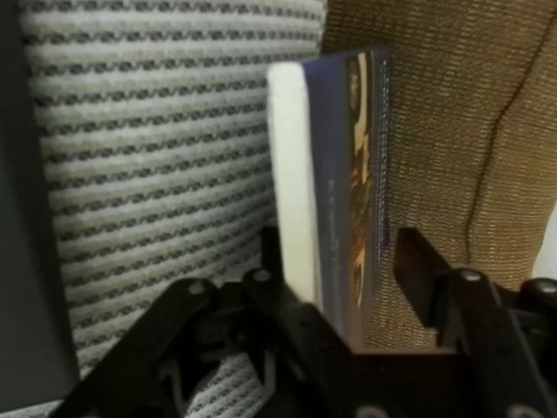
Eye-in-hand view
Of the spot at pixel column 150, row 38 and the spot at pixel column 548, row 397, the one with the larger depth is the spot at pixel column 150, row 38.
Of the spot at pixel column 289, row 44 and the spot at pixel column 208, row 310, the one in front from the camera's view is the spot at pixel column 208, row 310.
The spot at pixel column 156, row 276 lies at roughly 5.1 in from the camera.
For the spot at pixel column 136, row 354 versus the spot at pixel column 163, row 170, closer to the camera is the spot at pixel column 136, row 354.
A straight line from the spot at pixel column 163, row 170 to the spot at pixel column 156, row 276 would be 1.3 in long.
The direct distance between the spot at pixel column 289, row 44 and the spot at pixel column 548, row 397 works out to 4.8 in.
